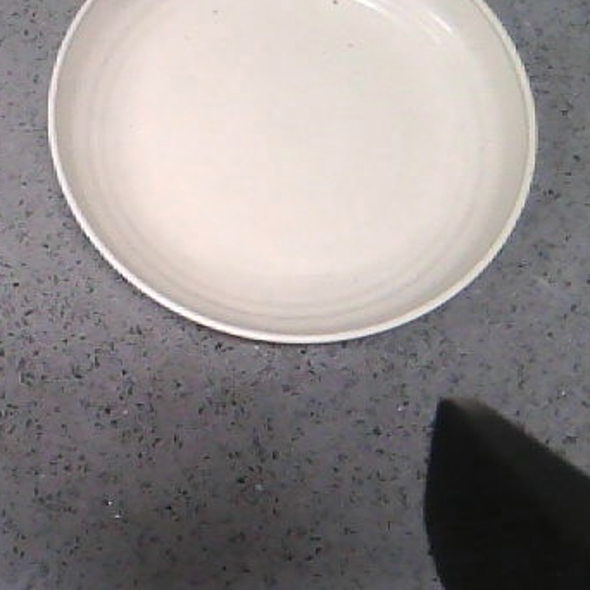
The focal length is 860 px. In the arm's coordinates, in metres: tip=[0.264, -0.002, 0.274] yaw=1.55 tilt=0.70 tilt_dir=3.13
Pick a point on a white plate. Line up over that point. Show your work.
White plate: at (292, 114)
Going straight down, the gripper lands at: (168, 510)
Offset right in the picture ≈ 0.052 m
Offset up in the picture ≈ 0.162 m
Picture right, in the arm's axes = (cos(yaw), sin(yaw)) = (cos(1.55), sin(1.55)) = (0.021, 1.000)
Picture up, in the arm's axes = (-sin(yaw), cos(yaw)) = (-1.000, 0.021)
Move = offset right × picture right + offset up × picture up = 0.052 × (0.021, 1.000) + 0.162 × (-1.000, 0.021) = (-0.161, 0.055) m
New position = tip + move = (0.264, -0.002) + (-0.161, 0.055) = (0.103, 0.053) m
Length of the move = √((-0.161)² + 0.055²) = 0.170 m
Lined up already (within 0.02 m)? 0.170 ≥ 0.02, so no
